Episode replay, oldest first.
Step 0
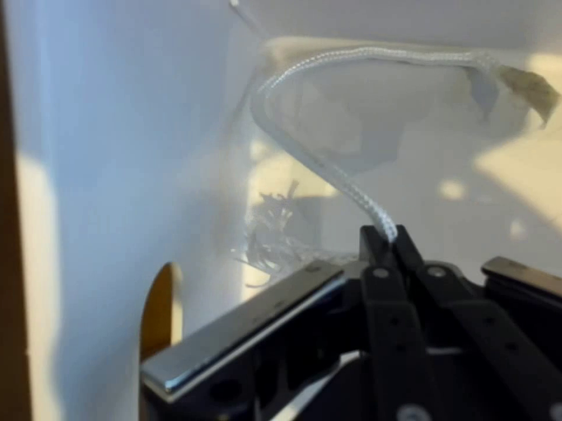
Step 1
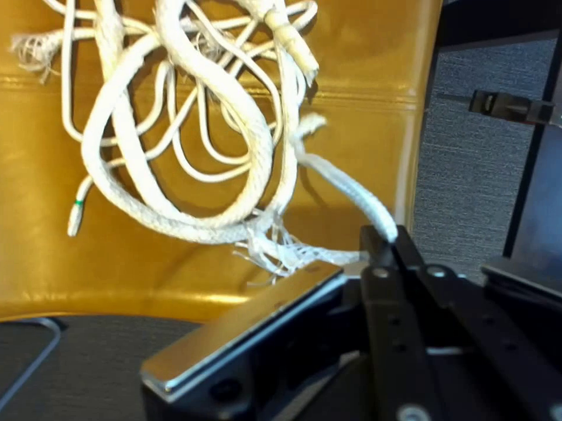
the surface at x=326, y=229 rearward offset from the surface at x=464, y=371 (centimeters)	32.2
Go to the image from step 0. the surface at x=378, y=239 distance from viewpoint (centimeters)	15.4
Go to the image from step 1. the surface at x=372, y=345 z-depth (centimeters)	9.2
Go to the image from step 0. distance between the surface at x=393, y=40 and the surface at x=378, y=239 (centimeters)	10.7
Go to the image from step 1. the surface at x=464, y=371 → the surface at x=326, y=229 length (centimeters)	32.3
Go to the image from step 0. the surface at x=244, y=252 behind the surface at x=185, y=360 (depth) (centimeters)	14.7
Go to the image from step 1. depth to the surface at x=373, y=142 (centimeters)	38.9
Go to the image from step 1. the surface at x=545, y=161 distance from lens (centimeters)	38.0
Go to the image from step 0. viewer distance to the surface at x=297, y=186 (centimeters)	22.8
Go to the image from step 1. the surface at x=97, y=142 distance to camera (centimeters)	36.8
